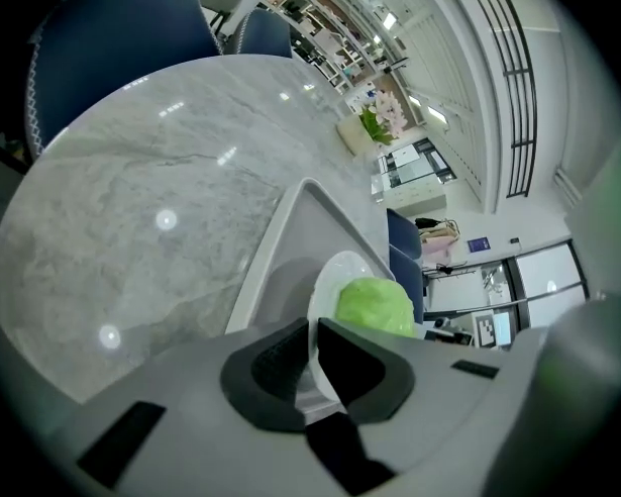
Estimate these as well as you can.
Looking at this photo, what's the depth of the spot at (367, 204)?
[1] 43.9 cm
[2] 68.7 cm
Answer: [1]
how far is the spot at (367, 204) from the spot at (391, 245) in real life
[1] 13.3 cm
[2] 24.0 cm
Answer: [2]
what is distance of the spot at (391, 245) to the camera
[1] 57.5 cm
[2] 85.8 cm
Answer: [1]
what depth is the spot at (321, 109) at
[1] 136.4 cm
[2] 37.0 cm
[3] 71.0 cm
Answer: [2]
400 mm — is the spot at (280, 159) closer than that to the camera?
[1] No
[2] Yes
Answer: [2]
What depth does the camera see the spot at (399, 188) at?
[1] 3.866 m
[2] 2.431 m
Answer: [1]
